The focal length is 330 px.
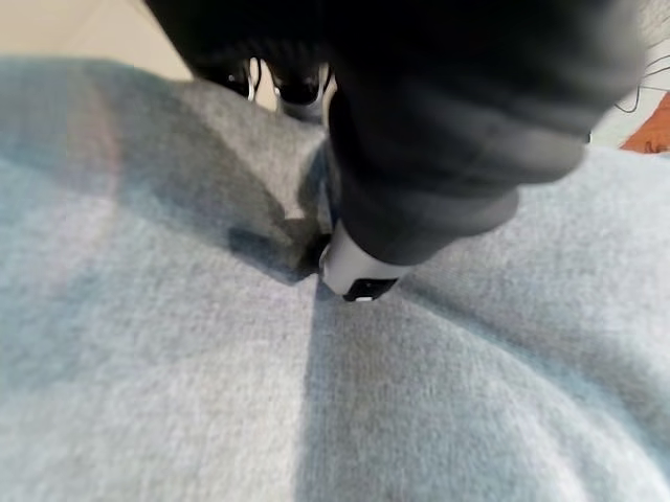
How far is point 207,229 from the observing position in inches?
4.33

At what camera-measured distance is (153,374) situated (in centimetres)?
8.4

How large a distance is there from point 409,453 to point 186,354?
64 mm

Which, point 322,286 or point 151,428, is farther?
point 322,286

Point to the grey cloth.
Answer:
(158, 366)

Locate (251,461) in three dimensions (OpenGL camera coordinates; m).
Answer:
(-0.023, -0.048, -0.082)

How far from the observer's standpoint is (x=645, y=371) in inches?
3.73

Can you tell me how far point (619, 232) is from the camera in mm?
108

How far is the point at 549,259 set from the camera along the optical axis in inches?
4.36

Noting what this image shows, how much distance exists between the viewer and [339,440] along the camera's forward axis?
0.091m

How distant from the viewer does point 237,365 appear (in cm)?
9.4

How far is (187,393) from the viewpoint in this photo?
85mm

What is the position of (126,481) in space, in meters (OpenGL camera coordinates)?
(-0.047, -0.046, -0.071)

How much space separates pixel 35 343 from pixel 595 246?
163mm

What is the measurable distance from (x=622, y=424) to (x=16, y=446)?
155 millimetres

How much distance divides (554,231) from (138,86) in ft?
0.488

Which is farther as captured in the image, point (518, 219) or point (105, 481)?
point (518, 219)
